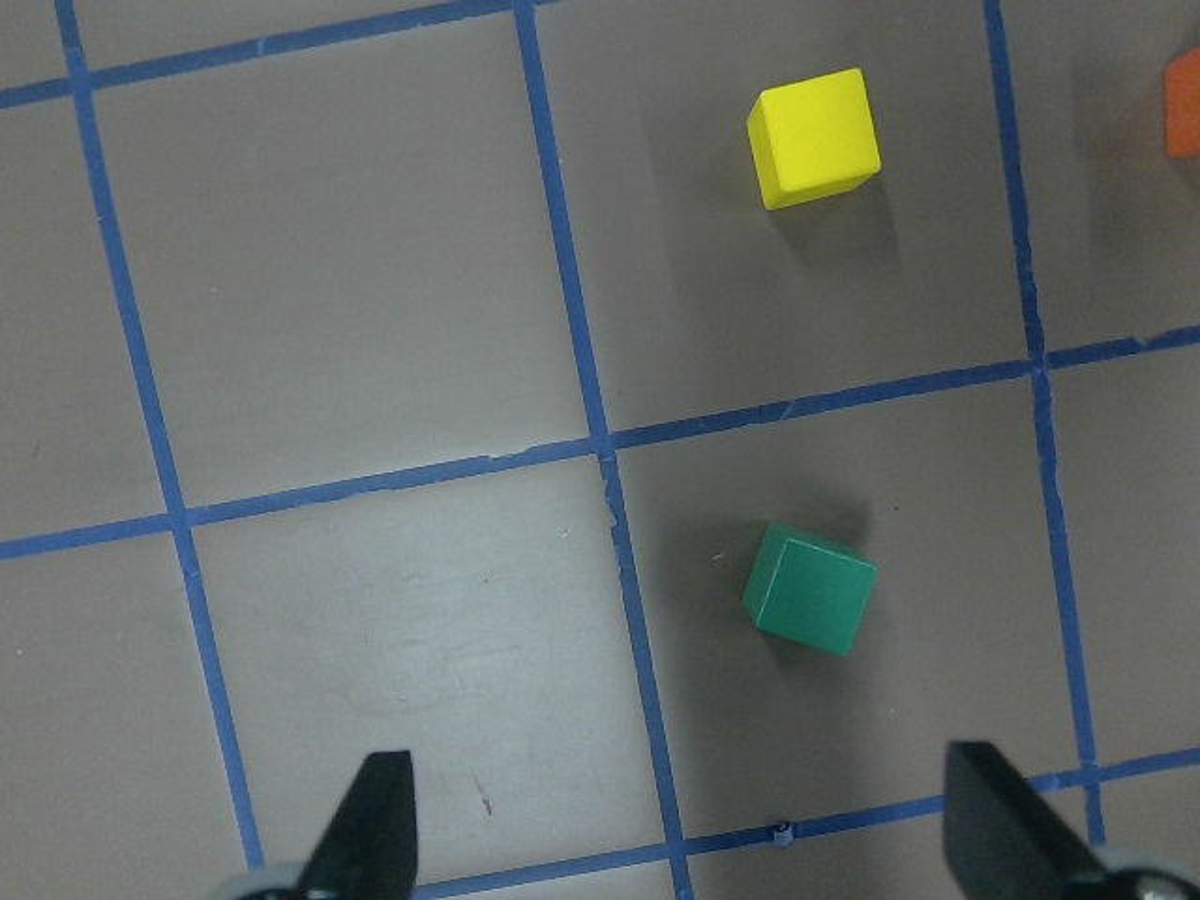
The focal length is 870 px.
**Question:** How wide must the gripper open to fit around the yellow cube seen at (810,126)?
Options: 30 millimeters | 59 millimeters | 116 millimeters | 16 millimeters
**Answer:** 59 millimeters

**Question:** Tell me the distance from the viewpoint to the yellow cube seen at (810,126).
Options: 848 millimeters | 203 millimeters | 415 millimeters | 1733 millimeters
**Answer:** 415 millimeters

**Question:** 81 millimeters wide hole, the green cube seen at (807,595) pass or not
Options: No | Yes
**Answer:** Yes

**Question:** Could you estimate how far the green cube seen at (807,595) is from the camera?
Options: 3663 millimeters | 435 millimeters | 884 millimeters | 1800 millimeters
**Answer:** 435 millimeters

